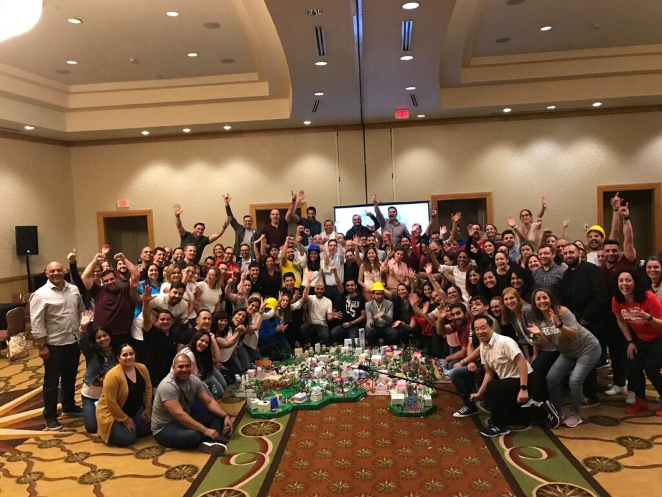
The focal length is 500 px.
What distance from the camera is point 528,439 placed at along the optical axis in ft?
13.2

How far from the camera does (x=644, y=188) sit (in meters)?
10.3

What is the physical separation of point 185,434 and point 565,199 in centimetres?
923

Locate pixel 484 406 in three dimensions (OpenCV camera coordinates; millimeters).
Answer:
(1449, 1486, 4711)

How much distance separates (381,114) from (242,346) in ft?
19.2

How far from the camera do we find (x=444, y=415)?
15.2 feet

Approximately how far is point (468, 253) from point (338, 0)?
3514 millimetres

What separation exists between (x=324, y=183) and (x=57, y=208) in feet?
19.3

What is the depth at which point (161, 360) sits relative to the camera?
197 inches

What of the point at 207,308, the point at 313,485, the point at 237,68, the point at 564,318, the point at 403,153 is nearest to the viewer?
the point at 313,485

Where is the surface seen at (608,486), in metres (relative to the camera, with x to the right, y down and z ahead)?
(1.81, 1.56, 3.27)

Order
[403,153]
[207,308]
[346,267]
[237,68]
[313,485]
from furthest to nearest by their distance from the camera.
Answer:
[403,153] > [237,68] > [346,267] > [207,308] > [313,485]

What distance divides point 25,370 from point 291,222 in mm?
5958

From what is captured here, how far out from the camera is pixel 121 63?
845 centimetres

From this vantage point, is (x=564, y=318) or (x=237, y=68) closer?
(x=564, y=318)

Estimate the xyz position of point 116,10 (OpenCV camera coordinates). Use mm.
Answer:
(-2731, -3018, 6340)

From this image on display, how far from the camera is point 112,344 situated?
464 cm

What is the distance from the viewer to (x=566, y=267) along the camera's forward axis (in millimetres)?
5152

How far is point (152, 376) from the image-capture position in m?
4.97

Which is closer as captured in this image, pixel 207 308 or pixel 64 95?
pixel 207 308

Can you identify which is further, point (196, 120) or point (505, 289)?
point (196, 120)

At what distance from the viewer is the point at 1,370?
6.87 meters

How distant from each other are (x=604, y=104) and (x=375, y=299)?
6.56m
